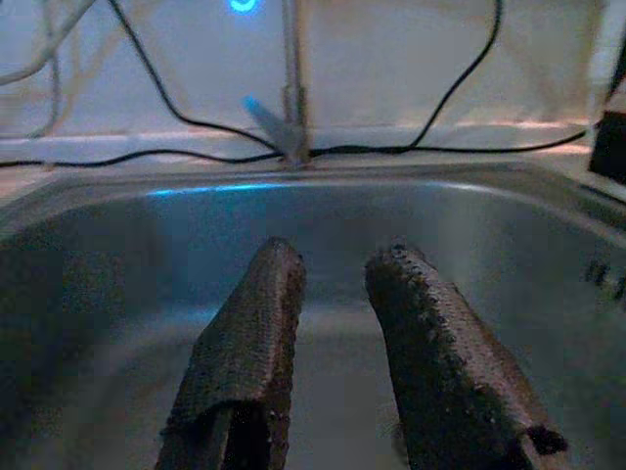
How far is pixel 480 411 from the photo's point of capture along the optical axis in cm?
5.7

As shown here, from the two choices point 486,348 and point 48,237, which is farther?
point 48,237

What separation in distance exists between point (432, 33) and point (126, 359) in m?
0.488

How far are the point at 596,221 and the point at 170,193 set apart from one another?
1.255ft

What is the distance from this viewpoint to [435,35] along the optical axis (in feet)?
1.461

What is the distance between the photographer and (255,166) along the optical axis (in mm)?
456

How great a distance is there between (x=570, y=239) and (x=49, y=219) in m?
0.446

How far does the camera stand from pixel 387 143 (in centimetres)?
48.3

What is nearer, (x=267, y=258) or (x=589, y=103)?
(x=267, y=258)

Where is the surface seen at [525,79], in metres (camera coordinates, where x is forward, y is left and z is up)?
(0.469, -0.260, 0.184)

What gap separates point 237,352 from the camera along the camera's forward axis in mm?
62

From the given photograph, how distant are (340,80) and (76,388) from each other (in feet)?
1.381

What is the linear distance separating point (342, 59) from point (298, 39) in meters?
0.077

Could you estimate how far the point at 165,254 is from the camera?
42.3cm

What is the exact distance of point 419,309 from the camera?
0.242 feet

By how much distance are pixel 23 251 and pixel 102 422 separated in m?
0.166

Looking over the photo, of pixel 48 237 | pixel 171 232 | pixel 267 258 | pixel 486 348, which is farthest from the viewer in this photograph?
pixel 171 232

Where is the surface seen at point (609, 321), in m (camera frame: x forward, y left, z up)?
(0.279, -0.215, -0.064)

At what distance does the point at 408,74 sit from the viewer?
1.517ft

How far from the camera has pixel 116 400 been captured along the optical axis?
1.228 ft

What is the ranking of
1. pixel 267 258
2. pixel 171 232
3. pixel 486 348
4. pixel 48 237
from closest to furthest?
1. pixel 486 348
2. pixel 267 258
3. pixel 48 237
4. pixel 171 232

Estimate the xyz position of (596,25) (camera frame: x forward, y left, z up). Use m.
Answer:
(0.443, -0.325, 0.234)
